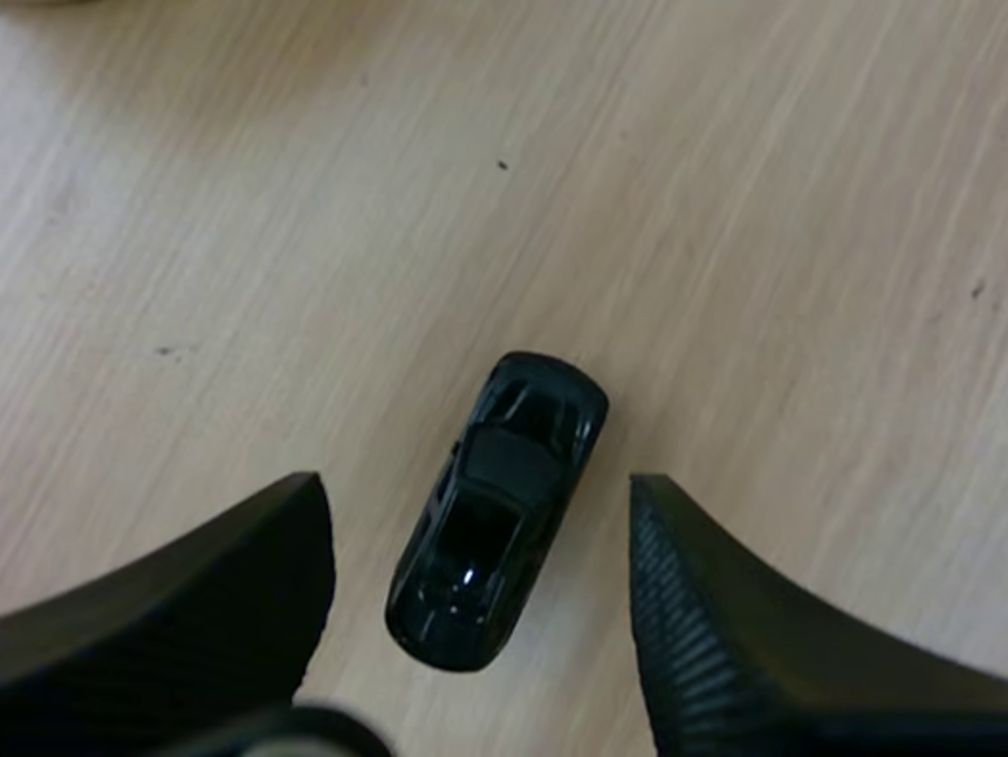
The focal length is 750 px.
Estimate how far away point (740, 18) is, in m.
0.177
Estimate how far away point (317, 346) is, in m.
0.179
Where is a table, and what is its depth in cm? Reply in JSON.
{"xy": [866, 123], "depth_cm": 17.1}
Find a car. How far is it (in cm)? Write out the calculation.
Location: (498, 517)
Opposite edges: (424, 663), (563, 361)
Size in the image = √((563 − 424)² + (663 − 361)²) = 332 px
True size ≈ 6.6 cm
Depth = focal length × true size ÷ size in the image = 750 × 6.6 ÷ 332 = 14.9 cm
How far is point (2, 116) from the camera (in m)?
0.195
